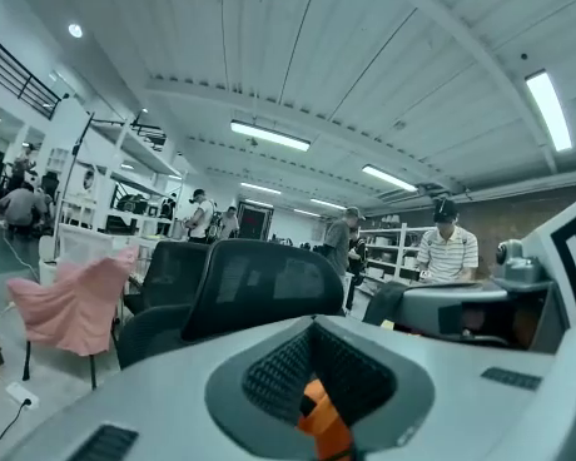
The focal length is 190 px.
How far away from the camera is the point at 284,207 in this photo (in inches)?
203.93

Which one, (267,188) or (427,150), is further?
(267,188)

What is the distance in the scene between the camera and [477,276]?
240.2cm

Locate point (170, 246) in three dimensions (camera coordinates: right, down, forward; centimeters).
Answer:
(-68.2, 9.4, 102.5)

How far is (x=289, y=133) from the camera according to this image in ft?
9.71

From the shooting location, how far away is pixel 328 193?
4.70m

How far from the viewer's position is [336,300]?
42.7 centimetres

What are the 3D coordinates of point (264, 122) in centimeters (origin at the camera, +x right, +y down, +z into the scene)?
(-39.5, -172.6, 276.8)

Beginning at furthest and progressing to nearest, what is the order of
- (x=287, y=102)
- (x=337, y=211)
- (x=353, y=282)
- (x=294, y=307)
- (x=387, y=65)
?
(x=337, y=211), (x=353, y=282), (x=287, y=102), (x=387, y=65), (x=294, y=307)

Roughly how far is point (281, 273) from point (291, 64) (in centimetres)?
221.2

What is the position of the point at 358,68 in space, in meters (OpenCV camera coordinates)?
(0.674, -1.626, 1.442)

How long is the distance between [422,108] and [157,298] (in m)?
3.02

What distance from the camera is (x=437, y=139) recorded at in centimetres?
202.4

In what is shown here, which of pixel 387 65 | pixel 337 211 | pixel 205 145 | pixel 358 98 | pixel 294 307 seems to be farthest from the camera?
pixel 337 211

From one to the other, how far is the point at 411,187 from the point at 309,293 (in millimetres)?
3516

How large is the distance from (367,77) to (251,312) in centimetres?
227.3

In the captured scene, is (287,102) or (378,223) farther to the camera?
(378,223)

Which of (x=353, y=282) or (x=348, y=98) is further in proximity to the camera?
(x=353, y=282)

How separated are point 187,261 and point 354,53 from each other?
7.269 feet

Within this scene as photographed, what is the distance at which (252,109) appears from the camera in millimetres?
2258

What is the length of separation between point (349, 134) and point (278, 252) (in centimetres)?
269.4

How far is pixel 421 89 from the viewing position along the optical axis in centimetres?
139.8

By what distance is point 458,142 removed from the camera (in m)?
1.87
